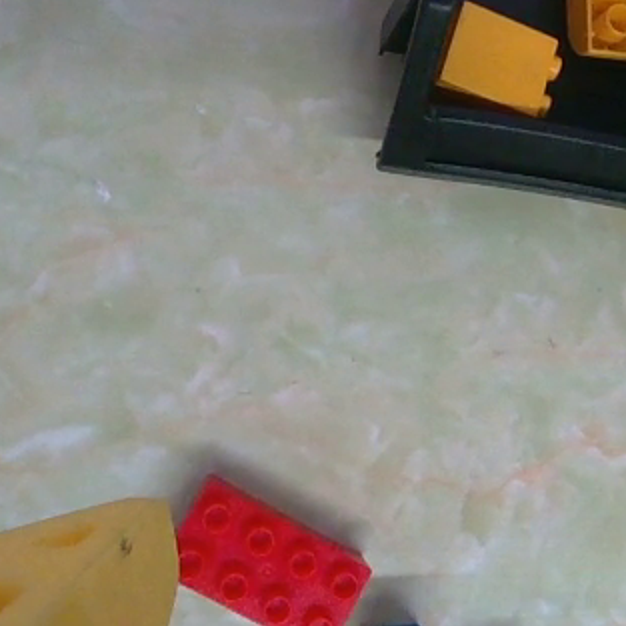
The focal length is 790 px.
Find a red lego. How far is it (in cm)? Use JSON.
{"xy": [247, 557], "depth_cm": 25.6}
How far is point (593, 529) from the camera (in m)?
0.31
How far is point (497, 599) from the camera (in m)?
0.29
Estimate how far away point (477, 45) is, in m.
0.28
